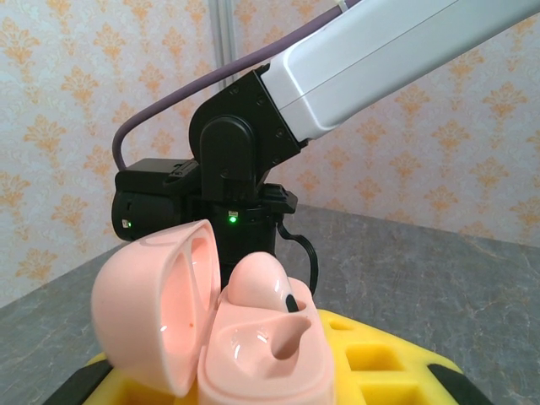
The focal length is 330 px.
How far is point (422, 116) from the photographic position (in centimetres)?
60.4

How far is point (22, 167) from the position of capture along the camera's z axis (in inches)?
18.50

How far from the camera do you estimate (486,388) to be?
1.031 feet

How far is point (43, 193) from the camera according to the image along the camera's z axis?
49.9cm

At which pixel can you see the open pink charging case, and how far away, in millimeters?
(168, 313), 61 millimeters

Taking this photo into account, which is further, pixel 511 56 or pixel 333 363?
pixel 511 56

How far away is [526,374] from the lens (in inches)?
12.82

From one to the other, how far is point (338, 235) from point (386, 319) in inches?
8.48

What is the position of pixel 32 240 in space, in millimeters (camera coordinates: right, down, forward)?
(-352, 55, 496)

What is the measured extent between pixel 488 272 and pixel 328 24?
454mm

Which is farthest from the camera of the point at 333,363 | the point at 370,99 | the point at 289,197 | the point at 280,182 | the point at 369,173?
the point at 280,182

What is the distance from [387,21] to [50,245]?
555 millimetres

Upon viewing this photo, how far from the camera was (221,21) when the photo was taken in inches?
28.29

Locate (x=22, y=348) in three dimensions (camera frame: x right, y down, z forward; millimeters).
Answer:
(-296, 176, 399)

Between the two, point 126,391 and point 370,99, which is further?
point 370,99

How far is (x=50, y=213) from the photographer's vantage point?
0.511 meters

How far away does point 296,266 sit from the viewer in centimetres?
52.2

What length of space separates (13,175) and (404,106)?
647mm
